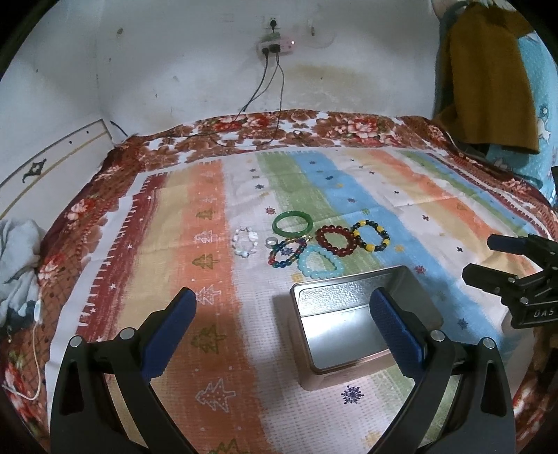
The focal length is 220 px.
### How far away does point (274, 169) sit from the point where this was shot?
Approximately 60.8 cm

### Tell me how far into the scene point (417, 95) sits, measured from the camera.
Approximately 104.6 cm

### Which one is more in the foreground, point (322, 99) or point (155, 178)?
Point (155, 178)

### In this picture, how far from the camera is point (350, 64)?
Approximately 90.0 cm

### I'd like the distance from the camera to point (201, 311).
Approximately 24.7 cm

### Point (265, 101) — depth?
Approximately 98.4 cm

